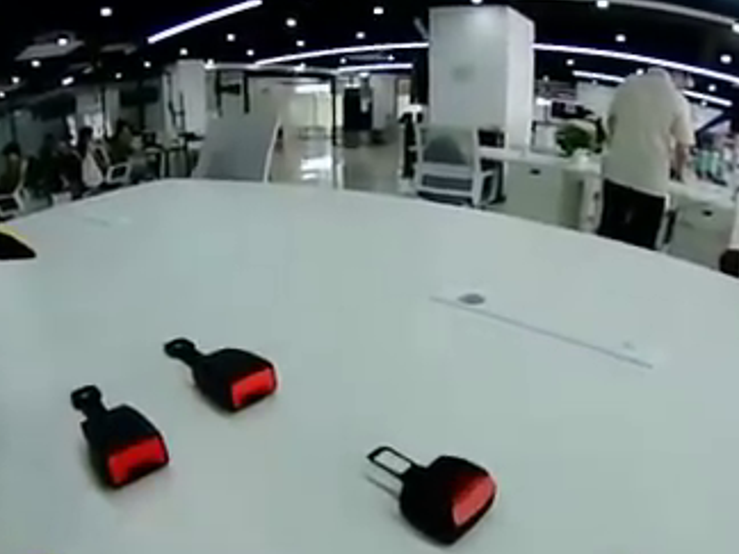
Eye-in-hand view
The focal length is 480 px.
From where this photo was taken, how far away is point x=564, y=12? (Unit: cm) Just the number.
501.9

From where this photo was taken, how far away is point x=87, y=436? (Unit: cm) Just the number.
29.5

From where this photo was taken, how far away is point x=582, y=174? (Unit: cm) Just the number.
297.8

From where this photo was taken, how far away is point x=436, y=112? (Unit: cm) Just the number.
544.9

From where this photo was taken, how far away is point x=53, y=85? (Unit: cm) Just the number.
558.5

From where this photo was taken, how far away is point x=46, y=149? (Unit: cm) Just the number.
519.7

